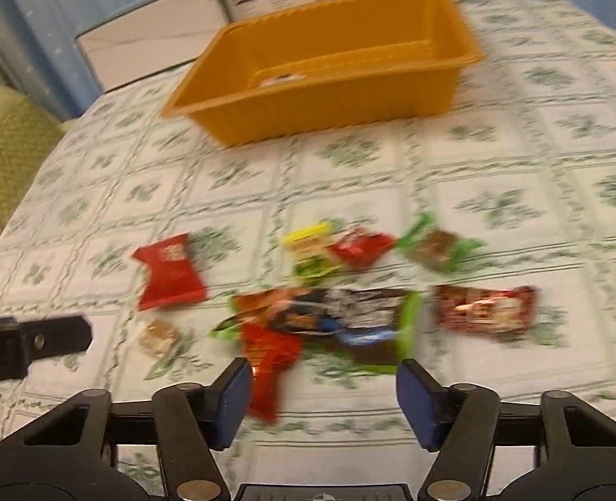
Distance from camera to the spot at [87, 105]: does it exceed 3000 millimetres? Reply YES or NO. NO.
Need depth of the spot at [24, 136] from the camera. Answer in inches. Approximately 41.9 inches.
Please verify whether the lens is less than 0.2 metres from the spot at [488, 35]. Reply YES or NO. NO.
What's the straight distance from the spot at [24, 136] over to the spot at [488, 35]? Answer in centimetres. Approximately 125.7 centimetres.
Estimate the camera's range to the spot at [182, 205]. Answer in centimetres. Approximately 34.6 centimetres.
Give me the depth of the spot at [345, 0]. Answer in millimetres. Approximately 416 millimetres.
